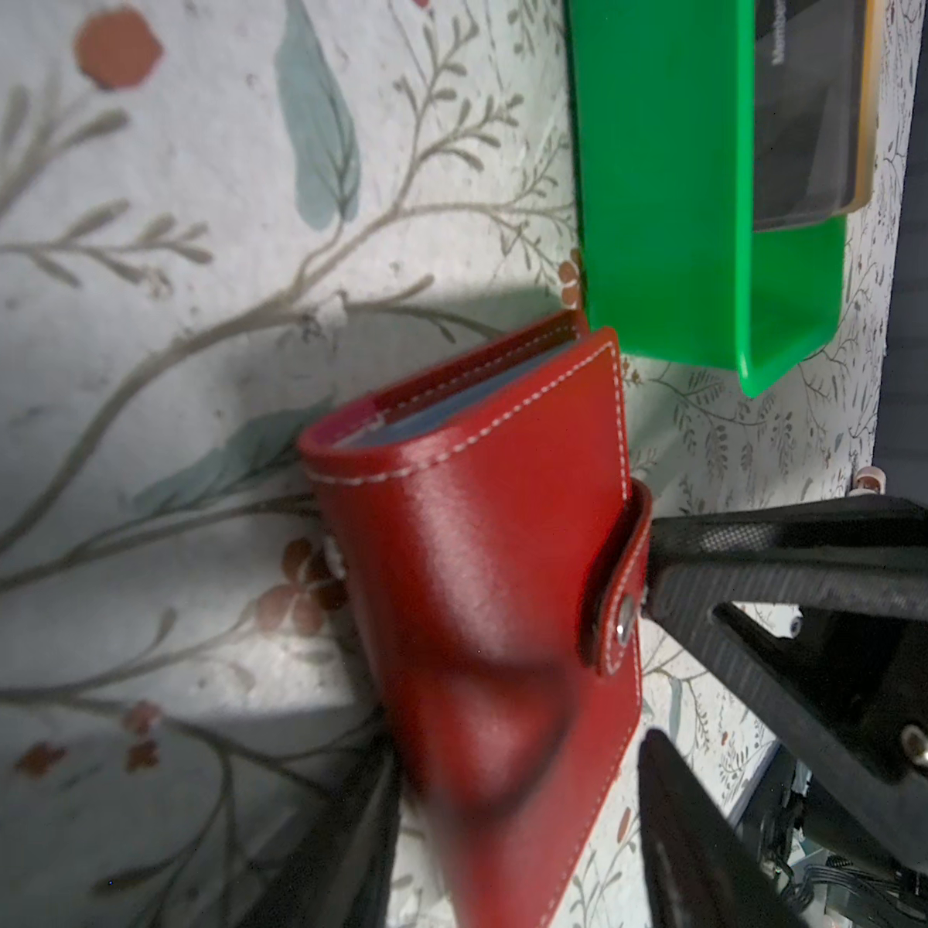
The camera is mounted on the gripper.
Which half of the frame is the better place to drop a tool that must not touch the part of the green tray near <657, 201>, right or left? Left
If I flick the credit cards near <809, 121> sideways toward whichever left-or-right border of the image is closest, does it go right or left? Right
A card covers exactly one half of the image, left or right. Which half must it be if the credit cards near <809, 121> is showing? Left
